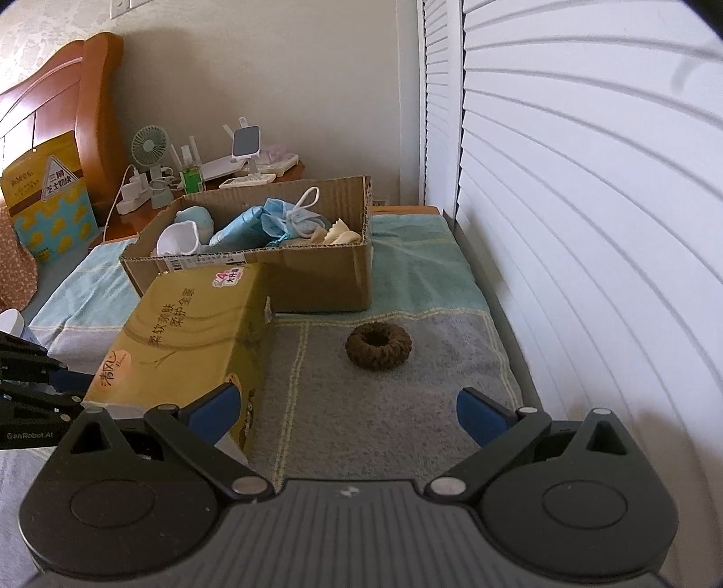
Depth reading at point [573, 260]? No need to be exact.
Close to 161 mm.
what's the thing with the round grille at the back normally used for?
it's a fan, used for blowing air to cool people down.
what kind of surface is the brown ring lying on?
a grey and teal cloth with stitched lines
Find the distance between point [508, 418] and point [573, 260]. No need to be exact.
About 126 mm.
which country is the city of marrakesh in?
marrakesh is in morocco.
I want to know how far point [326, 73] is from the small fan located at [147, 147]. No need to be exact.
Around 493 mm, point to point.
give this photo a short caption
gripper facing a brown ring and boxes
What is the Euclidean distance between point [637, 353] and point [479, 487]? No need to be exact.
They're about 115 mm apart.
